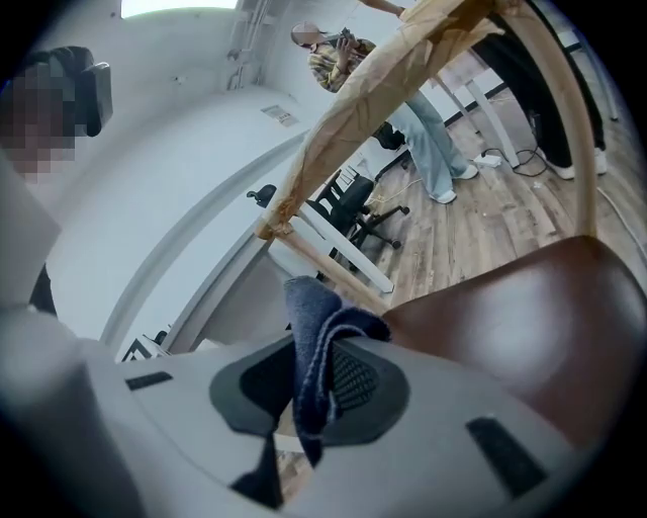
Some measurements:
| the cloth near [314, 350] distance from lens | 8.2 cm |
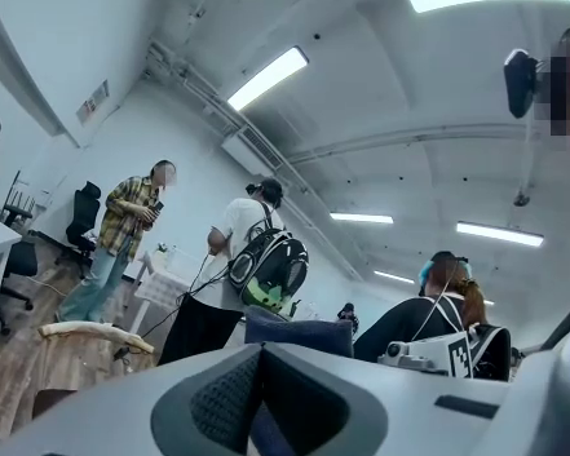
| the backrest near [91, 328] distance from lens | 38.7 cm |
